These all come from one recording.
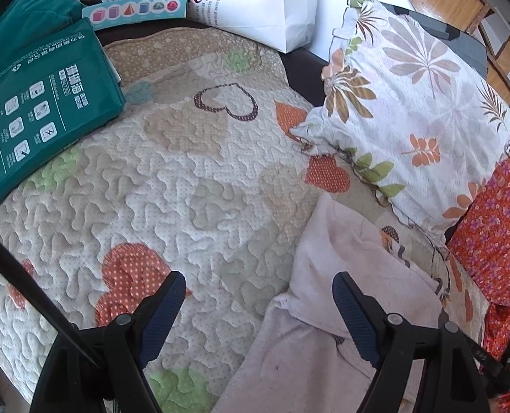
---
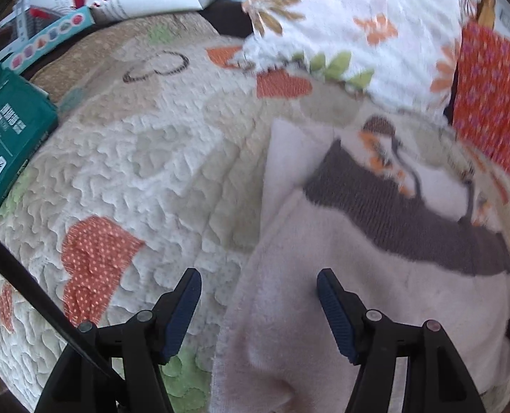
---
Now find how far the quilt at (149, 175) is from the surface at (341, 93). Roughly 28.8 cm.
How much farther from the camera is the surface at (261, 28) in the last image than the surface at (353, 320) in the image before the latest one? 19.4 cm.
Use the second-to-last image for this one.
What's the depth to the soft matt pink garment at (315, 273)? Roughly 21.9 cm.
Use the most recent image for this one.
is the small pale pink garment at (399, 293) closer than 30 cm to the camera Yes.
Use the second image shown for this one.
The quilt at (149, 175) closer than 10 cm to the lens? No.
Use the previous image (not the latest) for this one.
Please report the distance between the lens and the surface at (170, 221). Roughly 20.3 cm.
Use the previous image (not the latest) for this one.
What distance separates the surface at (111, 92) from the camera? Roughly 20.1 cm.
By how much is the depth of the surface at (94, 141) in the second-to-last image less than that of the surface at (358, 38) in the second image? 3.4 cm.
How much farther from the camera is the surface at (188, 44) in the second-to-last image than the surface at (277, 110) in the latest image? 7.8 cm.
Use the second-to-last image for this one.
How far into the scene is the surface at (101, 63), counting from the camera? Roughly 18.5 cm.
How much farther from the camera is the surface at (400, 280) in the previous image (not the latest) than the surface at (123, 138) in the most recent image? 6.9 cm.
